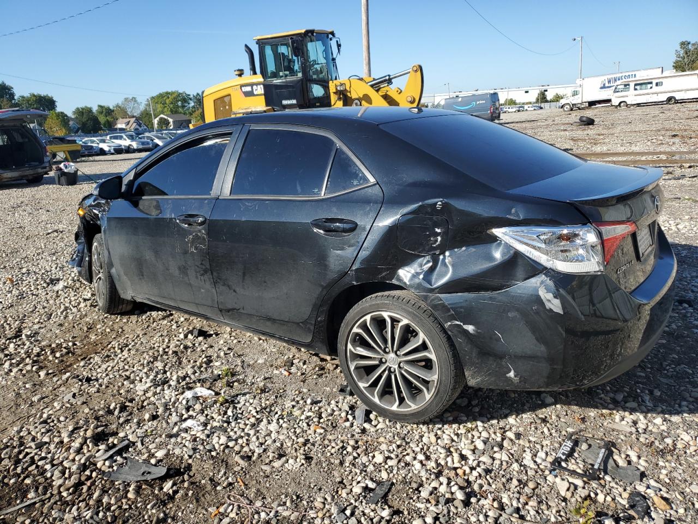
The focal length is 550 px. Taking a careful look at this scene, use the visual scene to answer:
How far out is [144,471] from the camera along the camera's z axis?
113 inches

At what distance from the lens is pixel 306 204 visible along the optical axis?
331cm

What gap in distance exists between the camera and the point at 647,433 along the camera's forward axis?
9.38 feet

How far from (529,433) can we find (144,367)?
276cm

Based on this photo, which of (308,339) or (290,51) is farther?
(290,51)

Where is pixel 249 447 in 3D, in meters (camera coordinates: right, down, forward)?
(-0.54, 1.01, 3.02)

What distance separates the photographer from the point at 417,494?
8.40 feet

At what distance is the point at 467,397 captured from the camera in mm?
3332

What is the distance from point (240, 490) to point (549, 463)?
1511mm

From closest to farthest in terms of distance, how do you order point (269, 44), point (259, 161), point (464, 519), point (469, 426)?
point (464, 519)
point (469, 426)
point (259, 161)
point (269, 44)

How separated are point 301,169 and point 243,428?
5.21 feet

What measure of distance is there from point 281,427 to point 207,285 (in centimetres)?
120

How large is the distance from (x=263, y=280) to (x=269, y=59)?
1355 cm

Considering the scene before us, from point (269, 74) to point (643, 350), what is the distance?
1468 centimetres

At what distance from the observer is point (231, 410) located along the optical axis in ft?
11.2

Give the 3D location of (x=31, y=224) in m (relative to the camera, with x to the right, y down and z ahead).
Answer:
(-6.62, -0.79, 11.56)

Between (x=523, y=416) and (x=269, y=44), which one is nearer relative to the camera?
(x=523, y=416)

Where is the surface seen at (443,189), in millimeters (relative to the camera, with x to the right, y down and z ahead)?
(489, -376, 2859)

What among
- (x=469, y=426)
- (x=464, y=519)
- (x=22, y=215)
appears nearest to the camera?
(x=464, y=519)

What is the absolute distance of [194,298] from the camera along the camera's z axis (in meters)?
4.02

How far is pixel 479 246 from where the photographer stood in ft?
8.87

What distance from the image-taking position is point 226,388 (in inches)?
146

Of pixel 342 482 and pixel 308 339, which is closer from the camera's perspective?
pixel 342 482
